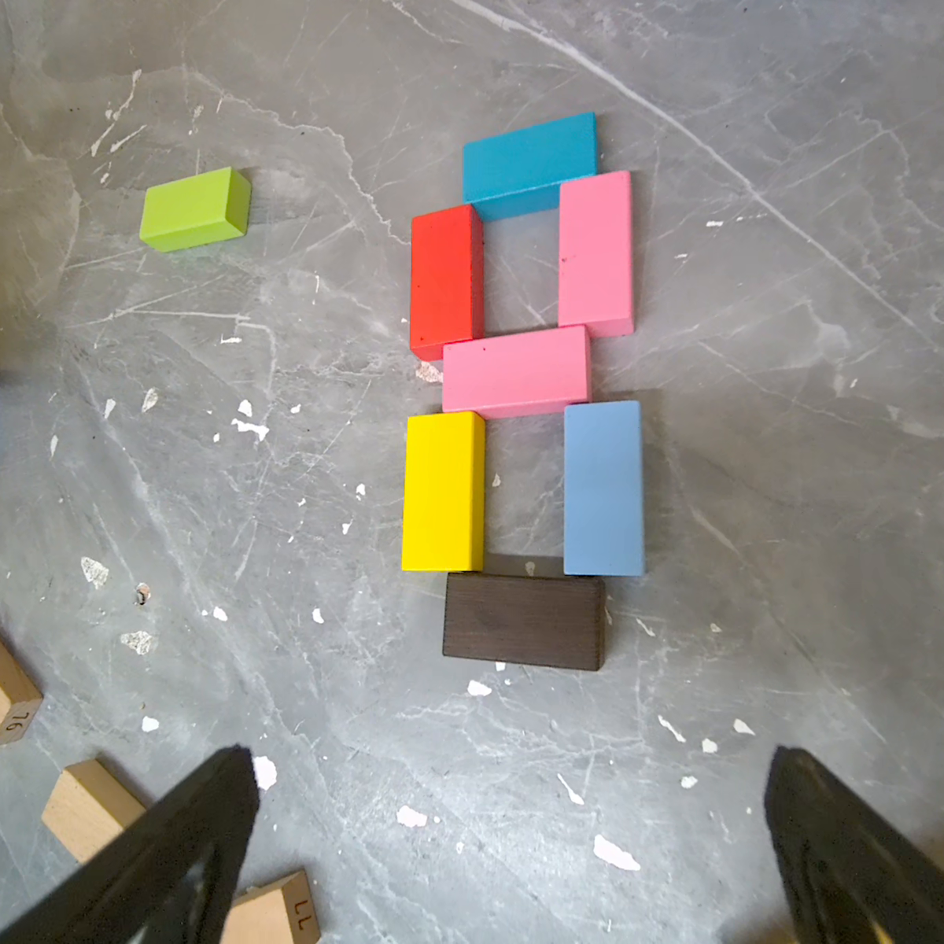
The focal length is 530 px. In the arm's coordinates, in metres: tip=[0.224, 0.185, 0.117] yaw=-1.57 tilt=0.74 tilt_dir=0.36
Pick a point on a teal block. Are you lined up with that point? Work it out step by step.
Teal block: at (528, 158)
Where the gripper would land if lowered vertically: (592, 689)
Offset right in the picture: about -0.019 m
Offset up in the picture: about 0.202 m
Picture right, in the arm's axes = (cos(yaw), sin(yaw)) = (cos(-1.57), sin(-1.57)) = (0.001, -1.000)
Picture up, in the arm's axes = (-sin(yaw), cos(yaw)) = (1.000, 0.001)
Move = offset right * picture right + offset up * picture up = -0.019 * (0.001, -1.000) + 0.202 * (1.000, 0.001) = (0.202, 0.019) m
Target = tip + move = (0.224, 0.185) + (0.202, 0.019) = (0.426, 0.204) m
Length of the move = sqrt(0.202^2 + 0.019^2) = 0.203 m
Lined up (within 0.02 m)? 0.203 >= 0.02, so no
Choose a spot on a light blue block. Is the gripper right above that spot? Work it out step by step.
Light blue block: at (603, 487)
Where the gripper would land if lowered vertically: (592, 689)
Offset right in the picture: about 0.008 m
Offset up in the picture: about 0.068 m
Picture right, in the arm's axes = (cos(yaw), sin(yaw)) = (cos(-1.57), sin(-1.57)) = (0.001, -1.000)
Picture up, in the arm's axes = (-sin(yaw), cos(yaw)) = (1.000, 0.001)
Move = offset right * picture right + offset up * picture up = 0.008 * (0.001, -1.000) + 0.068 * (1.000, 0.001) = (0.068, -0.008) m
Target = tip + move = (0.224, 0.185) + (0.068, -0.008) = (0.292, 0.177) m
Length of the move = sqrt(0.068^2 + (-0.008)^2) = 0.068 m
Lined up (within 0.02 m)? 0.068 >= 0.02, so no
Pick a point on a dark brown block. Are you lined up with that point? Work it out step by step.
Dark brown block: at (525, 622)
Where the gripper would land if lowered vertically: (592, 689)
Offset right in the picture: about -0.022 m
Offset up in the picture: about 0.023 m
Picture right, in the arm's axes = (cos(yaw), sin(yaw)) = (cos(-1.57), sin(-1.57)) = (0.001, -1.000)
Picture up, in the arm's axes = (-sin(yaw), cos(yaw)) = (1.000, 0.001)
Move = offset right * picture right + offset up * picture up = -0.022 * (0.001, -1.000) + 0.023 * (1.000, 0.001) = (0.023, 0.022) m
Target = tip + move = (0.224, 0.185) + (0.023, 0.022) = (0.247, 0.207) m
Length of the move = sqrt(0.023^2 + 0.022^2) = 0.032 m
Lined up (within 0.02 m)? 0.032 >= 0.02, so no
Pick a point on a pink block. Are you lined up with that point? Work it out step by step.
Pink block: at (597, 254)
Where the gripper would land if lowered vertically: (592, 689)
Offset right in the picture: about 0.009 m
Offset up in the picture: about 0.155 m
Picture right, in the arm's axes = (cos(yaw), sin(yaw)) = (cos(-1.57), sin(-1.57)) = (0.001, -1.000)
Picture up, in the arm's axes = (-sin(yaw), cos(yaw)) = (1.000, 0.001)
Move = offset right * picture right + offset up * picture up = 0.009 * (0.001, -1.000) + 0.155 * (1.000, 0.001) = (0.155, -0.009) m
Target = tip + move = (0.224, 0.185) + (0.155, -0.009) = (0.379, 0.176) m
Length of the move = sqrt(0.155^2 + (-0.009)^2) = 0.155 m
Lined up (within 0.02 m)? 0.155 >= 0.02, so no
